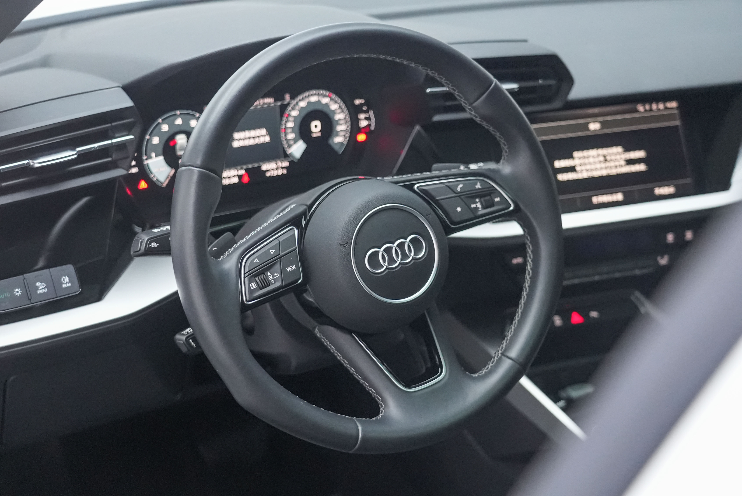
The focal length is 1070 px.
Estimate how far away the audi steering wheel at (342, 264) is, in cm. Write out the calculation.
Edge pixels: (367, 24), (367, 452)
Actual span ≈ 37.7 cm
Span in pixels = 452 - 24 = 428 px
Depth = focal length · actual span / span in pixels = 1070 · 37.7 / 428 = 94.2 cm
